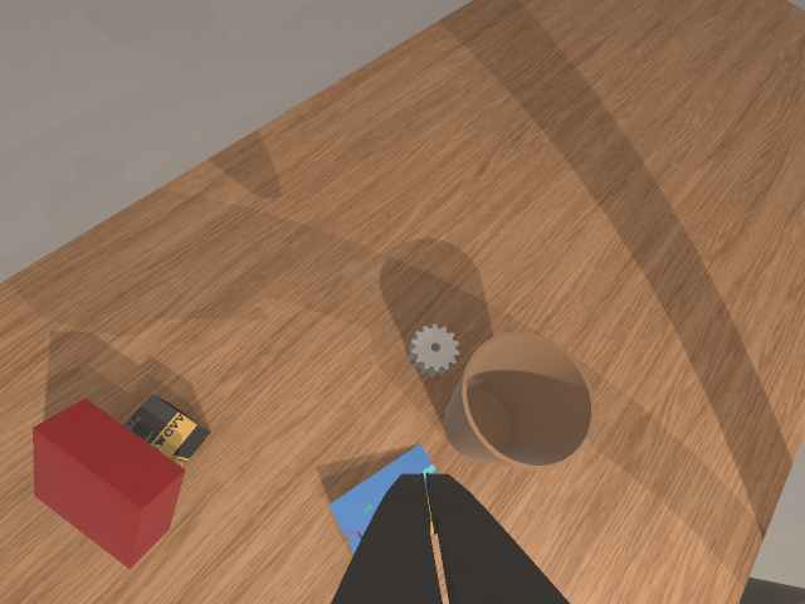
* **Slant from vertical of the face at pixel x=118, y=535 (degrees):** 36
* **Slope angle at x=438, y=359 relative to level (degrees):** 1
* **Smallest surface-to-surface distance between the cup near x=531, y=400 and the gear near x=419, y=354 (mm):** 19
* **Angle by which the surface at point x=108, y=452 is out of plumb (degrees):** 54
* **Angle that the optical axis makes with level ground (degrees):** 64
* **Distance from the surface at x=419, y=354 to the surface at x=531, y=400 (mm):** 101
